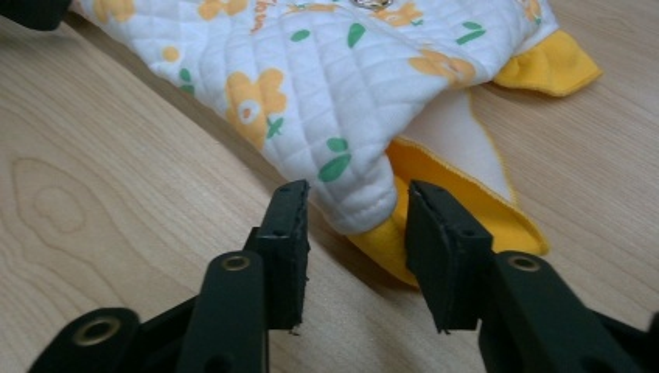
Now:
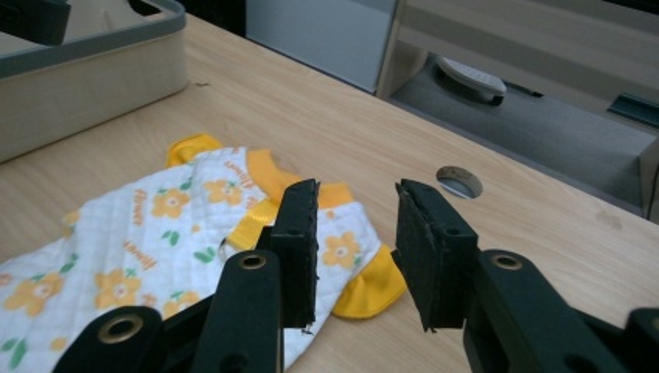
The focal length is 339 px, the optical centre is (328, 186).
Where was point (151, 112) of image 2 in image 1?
out of view
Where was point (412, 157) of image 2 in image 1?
out of view
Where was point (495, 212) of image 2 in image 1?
out of view
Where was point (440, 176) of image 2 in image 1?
out of view
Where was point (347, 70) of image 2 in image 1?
out of view
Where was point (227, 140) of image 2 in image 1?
out of view
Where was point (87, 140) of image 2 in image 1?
out of view
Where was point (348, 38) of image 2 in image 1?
out of view
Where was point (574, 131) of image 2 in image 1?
out of view
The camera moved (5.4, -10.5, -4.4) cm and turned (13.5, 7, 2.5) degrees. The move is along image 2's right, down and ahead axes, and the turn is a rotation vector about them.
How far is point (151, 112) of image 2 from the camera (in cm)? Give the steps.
In image 1: out of view, so can't triangulate
Estimated depth ≈ 36.8 cm
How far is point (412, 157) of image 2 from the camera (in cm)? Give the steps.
In image 1: out of view, so can't triangulate
Estimated depth ≈ 37.0 cm
